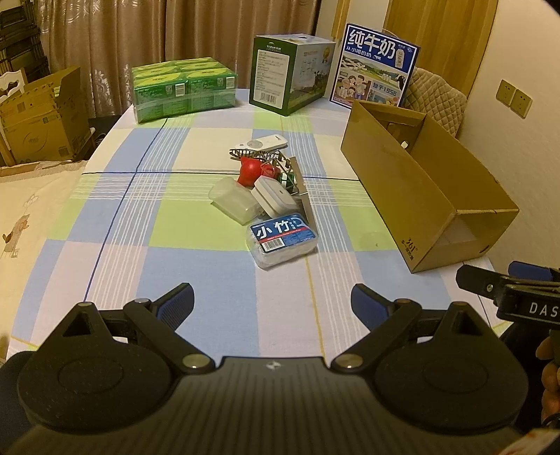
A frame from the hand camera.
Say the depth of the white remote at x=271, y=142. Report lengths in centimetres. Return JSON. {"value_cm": 52.4}
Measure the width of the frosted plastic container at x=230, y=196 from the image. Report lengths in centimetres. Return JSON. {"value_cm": 5.1}
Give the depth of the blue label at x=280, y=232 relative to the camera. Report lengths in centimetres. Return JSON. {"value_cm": 33.9}
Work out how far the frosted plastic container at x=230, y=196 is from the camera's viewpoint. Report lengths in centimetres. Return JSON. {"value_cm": 39.4}
